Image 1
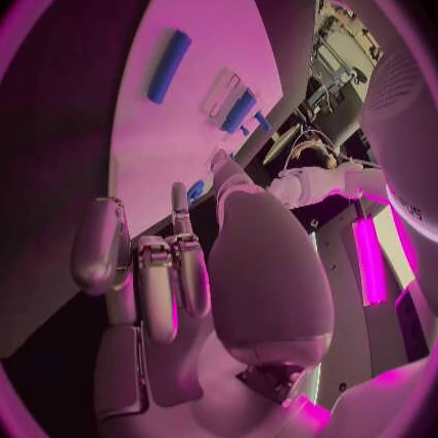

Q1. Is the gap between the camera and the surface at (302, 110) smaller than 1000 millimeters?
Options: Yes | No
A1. Yes

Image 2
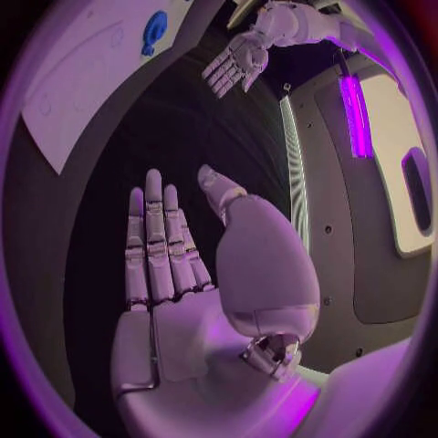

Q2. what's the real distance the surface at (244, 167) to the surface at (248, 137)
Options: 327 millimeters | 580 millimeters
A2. 327 millimeters

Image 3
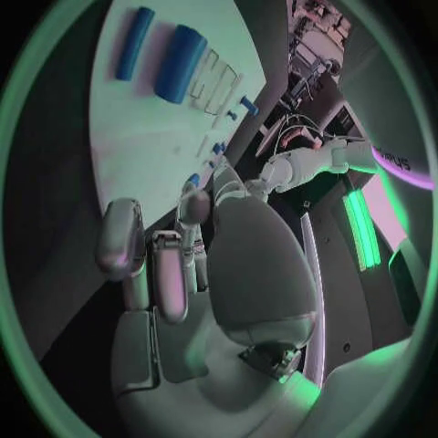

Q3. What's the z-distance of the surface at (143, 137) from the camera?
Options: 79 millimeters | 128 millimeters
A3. 128 millimeters

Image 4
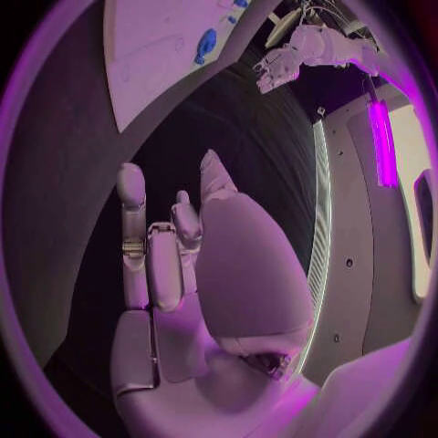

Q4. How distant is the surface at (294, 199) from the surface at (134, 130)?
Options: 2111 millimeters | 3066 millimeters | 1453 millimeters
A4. 1453 millimeters

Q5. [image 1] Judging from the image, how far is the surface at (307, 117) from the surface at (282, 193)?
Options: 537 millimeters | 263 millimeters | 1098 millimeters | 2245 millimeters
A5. 537 millimeters

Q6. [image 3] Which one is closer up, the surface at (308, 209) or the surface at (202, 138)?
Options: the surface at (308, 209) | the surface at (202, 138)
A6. the surface at (202, 138)

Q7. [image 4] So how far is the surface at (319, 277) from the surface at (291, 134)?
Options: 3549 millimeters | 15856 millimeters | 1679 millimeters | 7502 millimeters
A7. 1679 millimeters

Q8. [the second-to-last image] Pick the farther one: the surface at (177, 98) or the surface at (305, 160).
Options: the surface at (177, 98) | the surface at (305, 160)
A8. the surface at (305, 160)

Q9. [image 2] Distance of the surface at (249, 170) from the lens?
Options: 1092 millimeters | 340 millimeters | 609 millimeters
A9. 1092 millimeters

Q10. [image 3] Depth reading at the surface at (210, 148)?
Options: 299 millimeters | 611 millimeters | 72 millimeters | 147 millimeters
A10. 299 millimeters

